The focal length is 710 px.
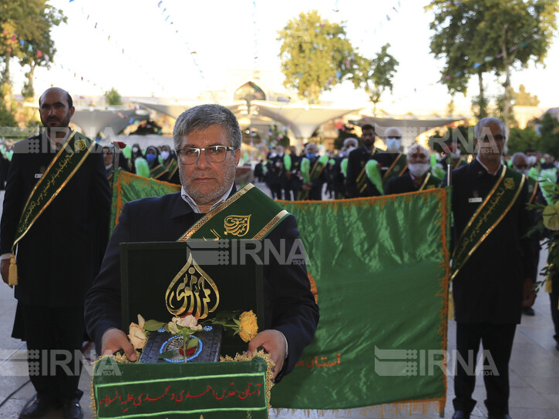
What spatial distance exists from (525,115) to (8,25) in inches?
2057

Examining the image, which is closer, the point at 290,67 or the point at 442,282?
the point at 442,282

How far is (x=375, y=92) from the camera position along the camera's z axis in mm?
53364

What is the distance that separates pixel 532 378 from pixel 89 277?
12.3 feet

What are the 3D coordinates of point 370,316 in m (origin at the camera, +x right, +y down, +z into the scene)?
(0.60, 0.71, 4.74)

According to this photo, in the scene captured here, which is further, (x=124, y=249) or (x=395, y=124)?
(x=395, y=124)

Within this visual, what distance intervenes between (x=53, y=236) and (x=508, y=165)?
3208 millimetres

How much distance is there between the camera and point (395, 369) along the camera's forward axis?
4.71 m

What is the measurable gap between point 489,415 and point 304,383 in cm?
129

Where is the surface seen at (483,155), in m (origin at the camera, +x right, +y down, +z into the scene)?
(1.38, -0.37, 4.92)

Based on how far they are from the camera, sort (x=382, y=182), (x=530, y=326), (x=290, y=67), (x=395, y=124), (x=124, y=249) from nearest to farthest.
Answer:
(x=124, y=249)
(x=530, y=326)
(x=382, y=182)
(x=395, y=124)
(x=290, y=67)

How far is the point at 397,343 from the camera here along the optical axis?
4757 mm

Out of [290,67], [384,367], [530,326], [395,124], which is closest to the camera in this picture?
[384,367]

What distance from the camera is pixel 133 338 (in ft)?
6.77

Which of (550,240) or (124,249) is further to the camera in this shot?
(550,240)

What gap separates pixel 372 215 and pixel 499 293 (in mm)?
966

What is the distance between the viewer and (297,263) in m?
2.42

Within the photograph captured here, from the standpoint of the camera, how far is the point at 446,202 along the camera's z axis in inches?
193

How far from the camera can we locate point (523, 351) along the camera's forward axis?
22.6 ft

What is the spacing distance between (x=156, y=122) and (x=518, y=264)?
56.9 metres

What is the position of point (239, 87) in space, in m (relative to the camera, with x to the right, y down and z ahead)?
(-3.43, -10.37, 60.11)

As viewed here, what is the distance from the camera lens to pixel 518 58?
132ft

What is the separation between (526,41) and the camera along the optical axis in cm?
3691
